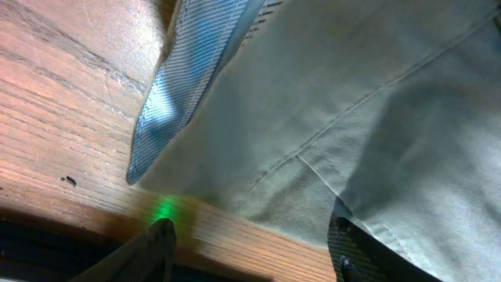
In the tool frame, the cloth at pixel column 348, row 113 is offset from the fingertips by 3 cm to the right, 4 cm up and 1 cm forward.
